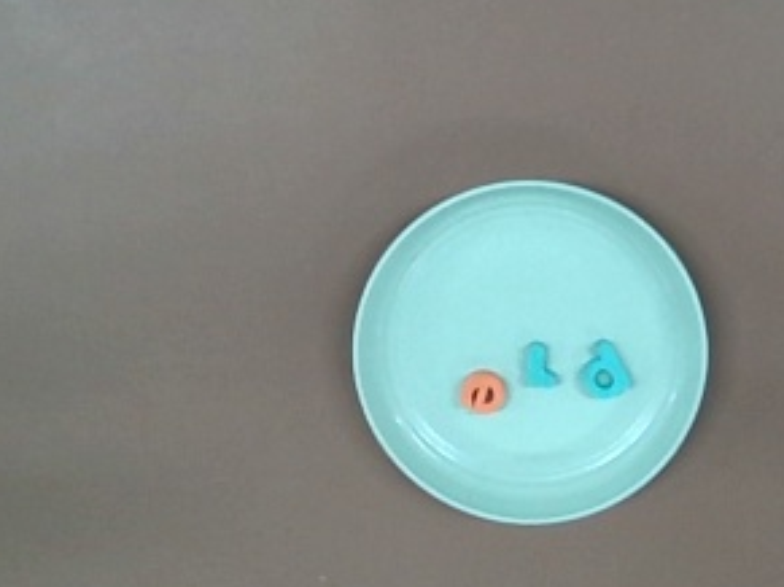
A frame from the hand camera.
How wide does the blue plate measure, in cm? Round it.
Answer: 20cm
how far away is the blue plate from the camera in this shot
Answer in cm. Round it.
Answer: 60cm
